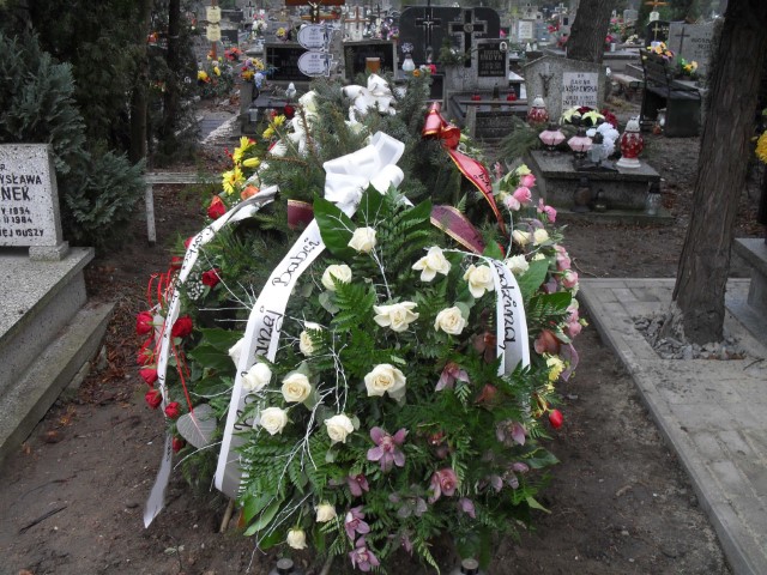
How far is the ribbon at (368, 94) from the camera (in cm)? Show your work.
Edge pixels: (343, 93), (392, 93)
True size: about 18.4 cm
Size in the image = 392 - 343 = 49 px
Focal length: about 770 px
Depth = focal length * true size / size in the image = 770 * 18.4 / 49 = 289.1 cm
